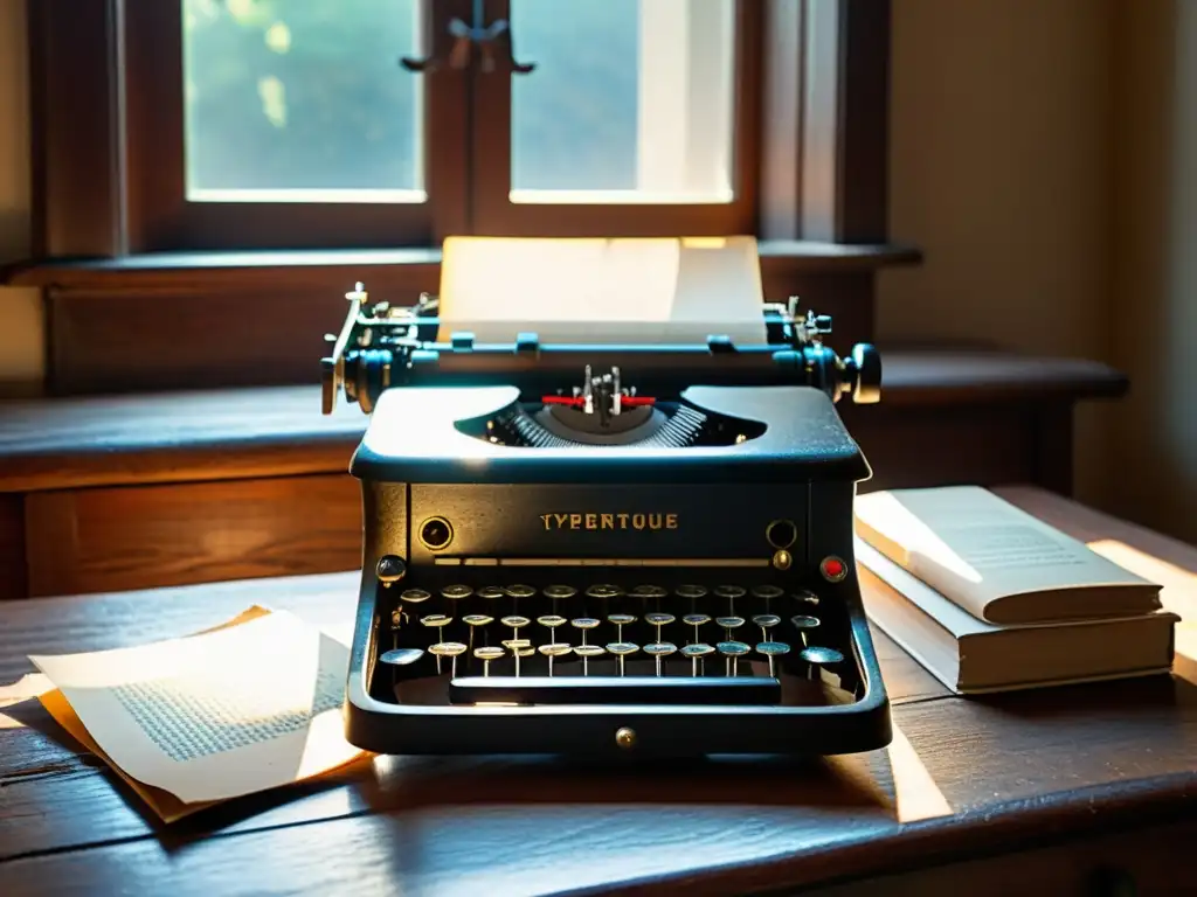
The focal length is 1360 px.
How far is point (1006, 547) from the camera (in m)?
1.055
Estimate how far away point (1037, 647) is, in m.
0.970
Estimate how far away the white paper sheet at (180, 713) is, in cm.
90.7
